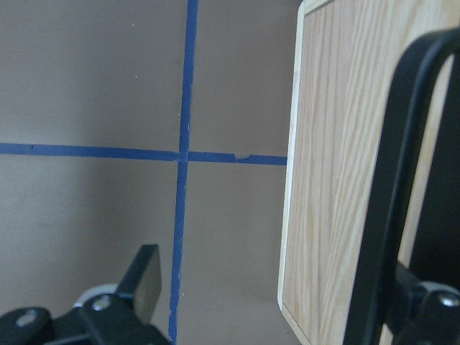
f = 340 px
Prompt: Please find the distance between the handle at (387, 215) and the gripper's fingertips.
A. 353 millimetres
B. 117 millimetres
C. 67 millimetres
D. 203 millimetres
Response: C

